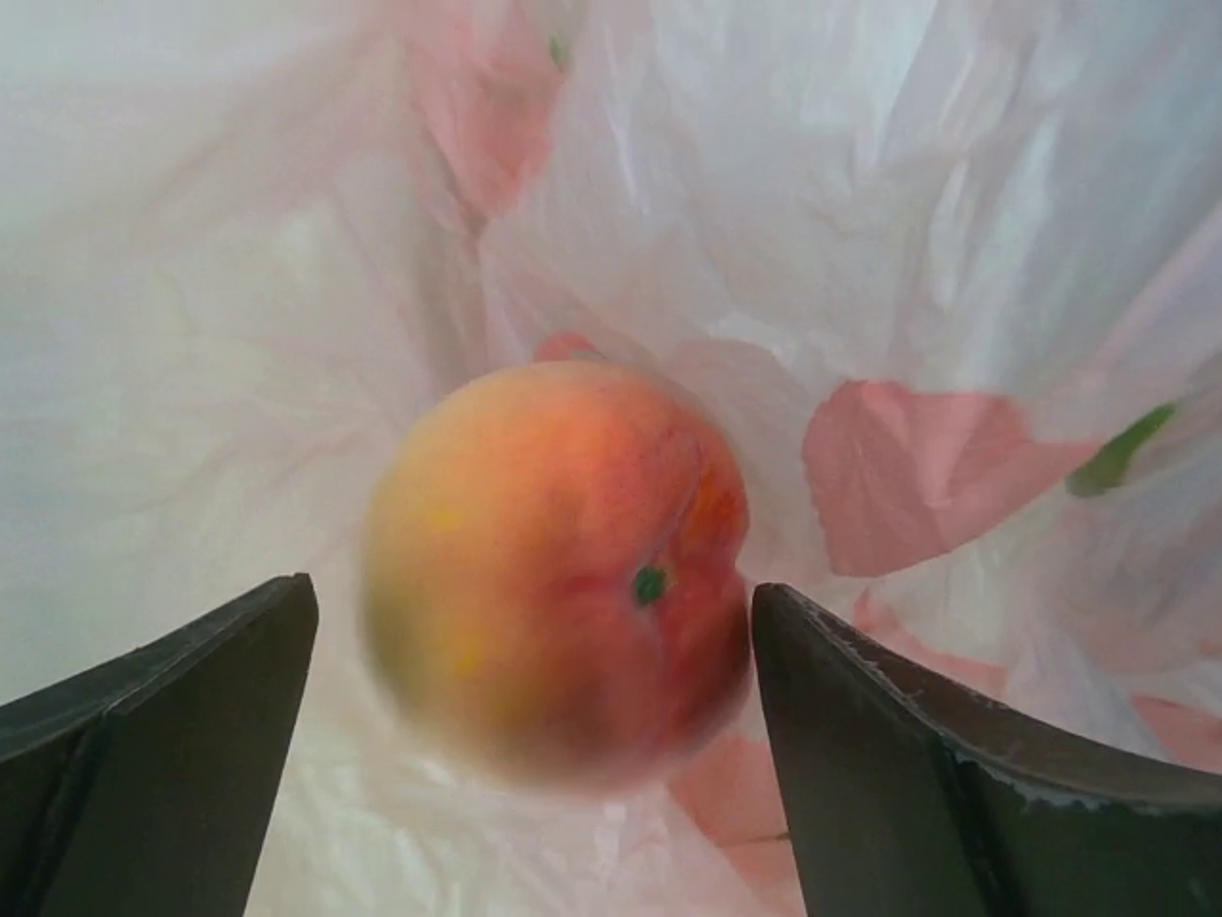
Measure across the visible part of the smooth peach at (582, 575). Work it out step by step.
Actual span ≈ 6.7 cm
Edges: (365, 575), (737, 575)
Span in pixels = 737 - 365 = 372 px
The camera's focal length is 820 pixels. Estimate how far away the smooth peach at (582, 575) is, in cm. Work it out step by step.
Depth = focal length * actual span / span in pixels = 820 * 6.7 / 372 = 14.8 cm
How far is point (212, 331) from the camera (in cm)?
23.9
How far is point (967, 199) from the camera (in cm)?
21.5
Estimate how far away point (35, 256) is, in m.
0.240
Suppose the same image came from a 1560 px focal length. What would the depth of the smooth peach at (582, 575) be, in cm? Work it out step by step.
Depth = focal length * actual span / span in pixels = 1560 * 6.7 / 372 = 28.1 cm
